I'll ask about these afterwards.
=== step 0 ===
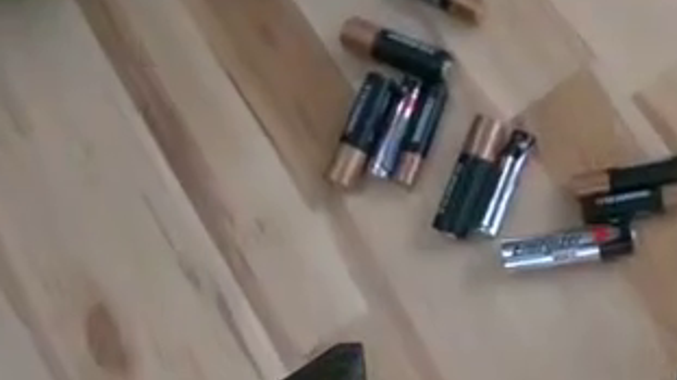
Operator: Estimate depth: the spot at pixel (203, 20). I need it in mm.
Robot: 347 mm
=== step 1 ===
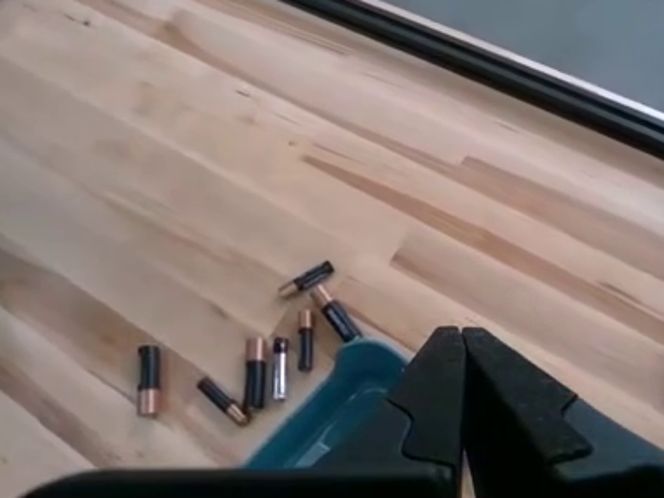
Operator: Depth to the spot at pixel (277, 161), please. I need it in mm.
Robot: 483 mm
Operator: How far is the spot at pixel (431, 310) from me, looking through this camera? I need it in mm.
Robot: 403 mm
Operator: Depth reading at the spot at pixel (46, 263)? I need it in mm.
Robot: 481 mm
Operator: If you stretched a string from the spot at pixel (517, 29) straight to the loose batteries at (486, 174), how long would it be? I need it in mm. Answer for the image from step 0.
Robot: 65 mm
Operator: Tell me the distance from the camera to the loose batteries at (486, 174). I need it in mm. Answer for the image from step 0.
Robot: 273 mm
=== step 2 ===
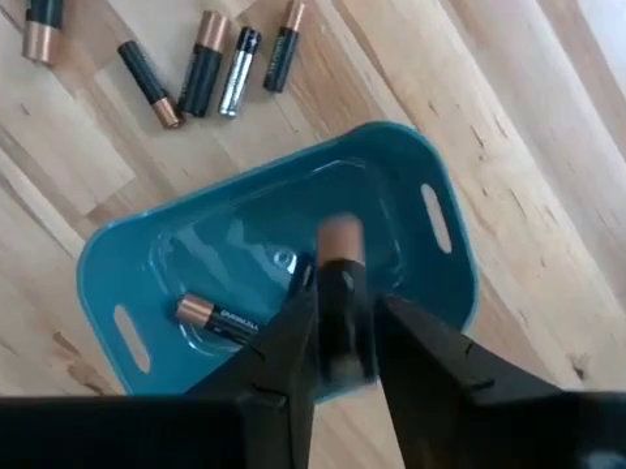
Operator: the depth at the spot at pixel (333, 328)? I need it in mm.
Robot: 96 mm
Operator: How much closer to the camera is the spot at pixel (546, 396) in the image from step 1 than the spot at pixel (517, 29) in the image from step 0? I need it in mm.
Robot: 219 mm
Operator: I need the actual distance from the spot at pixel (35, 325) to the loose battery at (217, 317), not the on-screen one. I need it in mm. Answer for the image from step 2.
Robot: 99 mm
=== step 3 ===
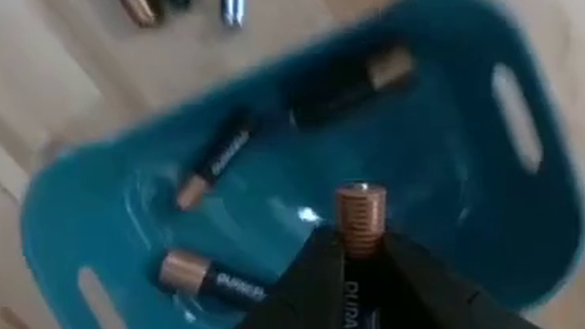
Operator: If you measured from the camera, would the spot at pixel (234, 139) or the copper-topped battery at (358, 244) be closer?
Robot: the copper-topped battery at (358, 244)
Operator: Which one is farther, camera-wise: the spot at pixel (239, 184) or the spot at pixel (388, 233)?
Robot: the spot at pixel (239, 184)
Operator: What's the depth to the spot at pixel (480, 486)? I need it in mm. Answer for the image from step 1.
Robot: 85 mm
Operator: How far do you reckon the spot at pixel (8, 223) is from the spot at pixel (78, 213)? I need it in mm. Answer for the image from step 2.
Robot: 36 mm
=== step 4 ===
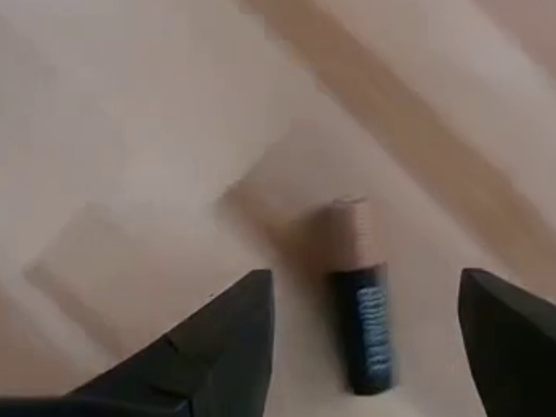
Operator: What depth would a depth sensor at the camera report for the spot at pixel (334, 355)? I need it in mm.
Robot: 141 mm
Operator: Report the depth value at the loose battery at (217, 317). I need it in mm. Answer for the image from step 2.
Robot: 223 mm
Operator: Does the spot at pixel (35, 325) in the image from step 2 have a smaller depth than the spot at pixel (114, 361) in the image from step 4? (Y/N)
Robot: N
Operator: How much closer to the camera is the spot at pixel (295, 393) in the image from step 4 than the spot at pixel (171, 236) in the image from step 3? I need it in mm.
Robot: 64 mm
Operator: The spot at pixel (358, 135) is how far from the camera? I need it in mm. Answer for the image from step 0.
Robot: 294 mm
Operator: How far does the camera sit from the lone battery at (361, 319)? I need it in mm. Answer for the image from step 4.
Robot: 135 mm
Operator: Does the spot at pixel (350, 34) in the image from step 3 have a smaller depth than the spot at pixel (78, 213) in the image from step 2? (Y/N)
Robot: Y
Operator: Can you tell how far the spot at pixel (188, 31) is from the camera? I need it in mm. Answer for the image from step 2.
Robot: 208 mm
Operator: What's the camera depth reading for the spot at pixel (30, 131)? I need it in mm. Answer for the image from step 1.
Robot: 547 mm
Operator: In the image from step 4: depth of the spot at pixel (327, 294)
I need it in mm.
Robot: 139 mm
